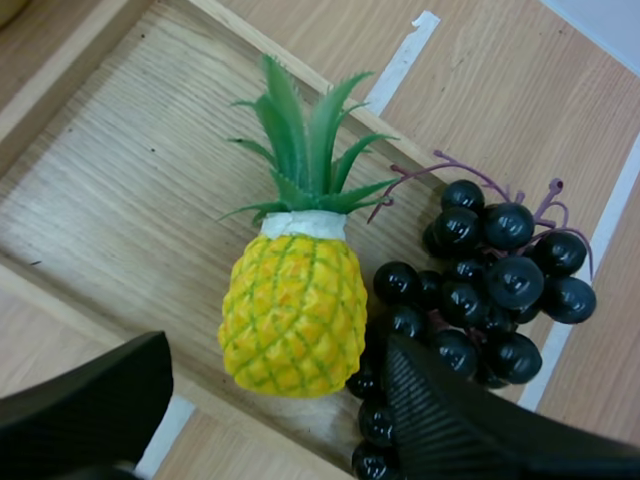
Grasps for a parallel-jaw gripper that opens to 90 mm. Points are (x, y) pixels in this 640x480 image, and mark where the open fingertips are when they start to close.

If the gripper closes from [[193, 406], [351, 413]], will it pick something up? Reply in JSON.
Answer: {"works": false, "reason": "slips"}

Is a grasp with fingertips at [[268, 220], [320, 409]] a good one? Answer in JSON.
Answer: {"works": false, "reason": "finger_hits_object"}

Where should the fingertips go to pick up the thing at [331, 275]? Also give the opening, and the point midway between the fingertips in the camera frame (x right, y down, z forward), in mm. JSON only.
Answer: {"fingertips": [[212, 222], [376, 246]], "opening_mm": 73, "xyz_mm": [-11, -4, 170]}

